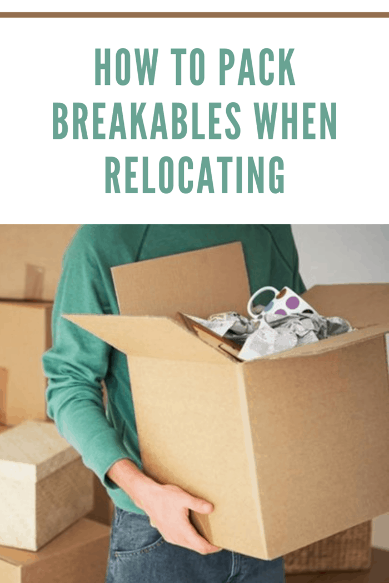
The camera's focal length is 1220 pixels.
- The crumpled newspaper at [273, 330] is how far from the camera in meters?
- 2.01 m
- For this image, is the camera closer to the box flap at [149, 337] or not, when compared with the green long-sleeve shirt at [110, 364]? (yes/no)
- yes
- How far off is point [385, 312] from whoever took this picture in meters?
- 2.16 m
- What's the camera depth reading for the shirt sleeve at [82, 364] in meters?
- 2.22 m
